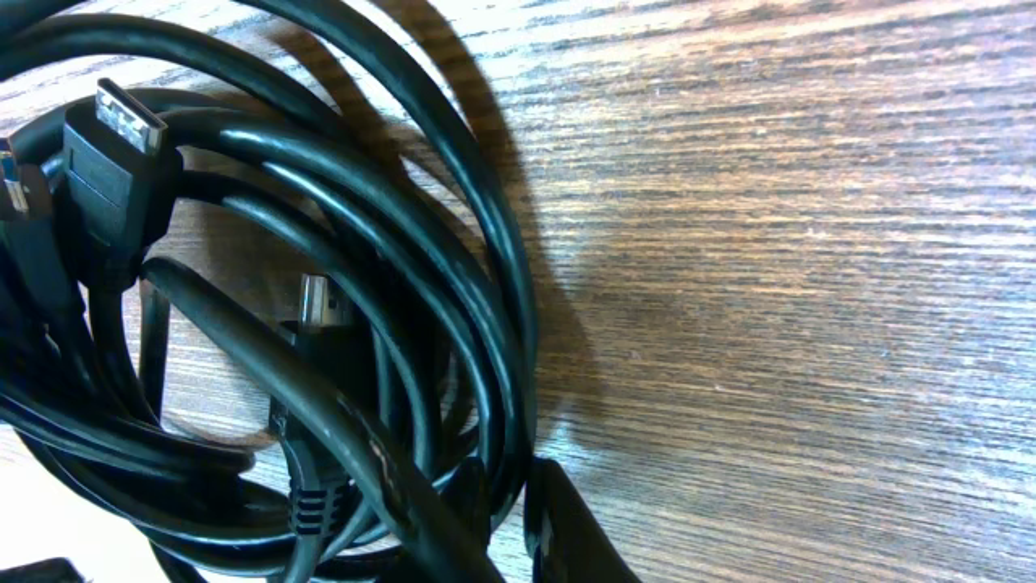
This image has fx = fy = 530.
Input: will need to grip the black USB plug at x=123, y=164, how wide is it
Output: 17mm
